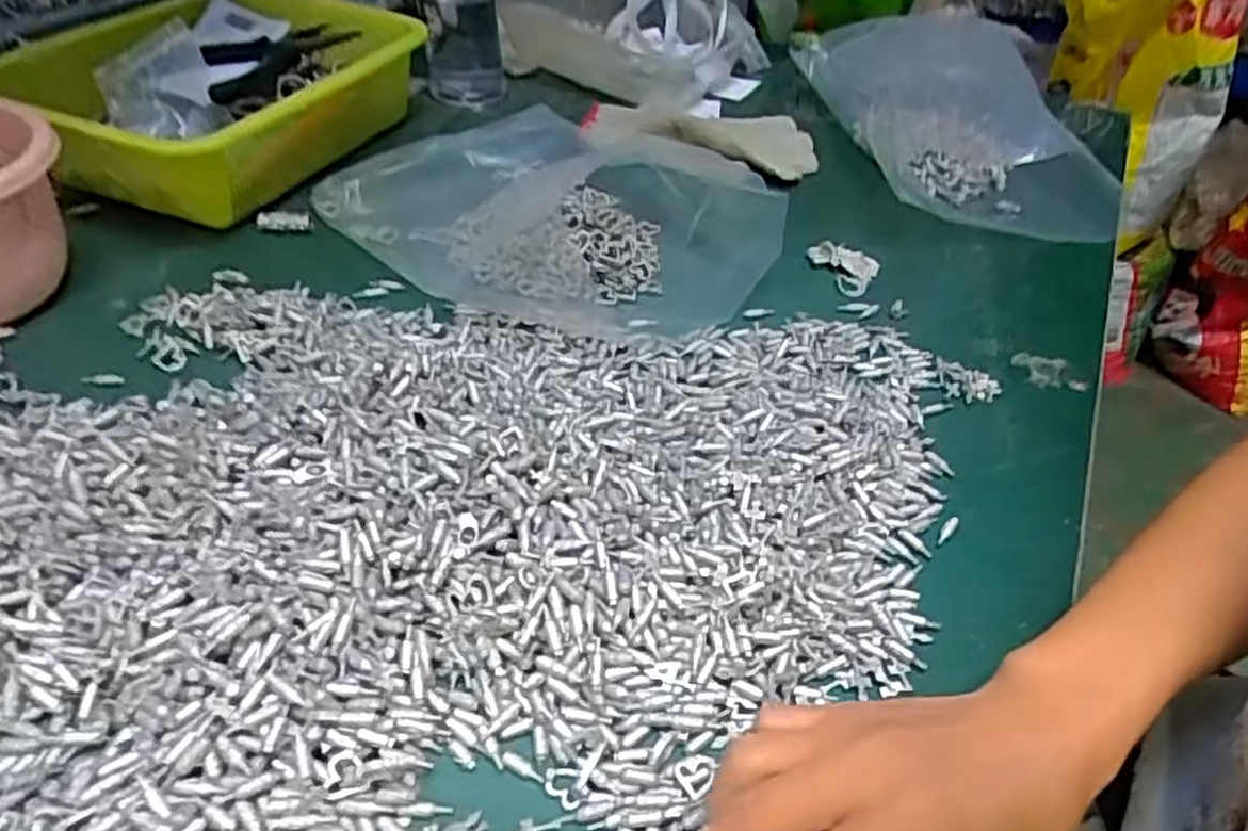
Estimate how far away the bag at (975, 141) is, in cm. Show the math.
Opposite edges: (791, 49), (1115, 239)
Actual size ≈ 32.6 cm
Apparent size = √((1115 − 791)² + (239 − 49)²) = 376 px
Focal length ≈ 820 px
Depth = focal length × actual size / apparent size = 820 × 32.6 / 376 = 71.1 cm
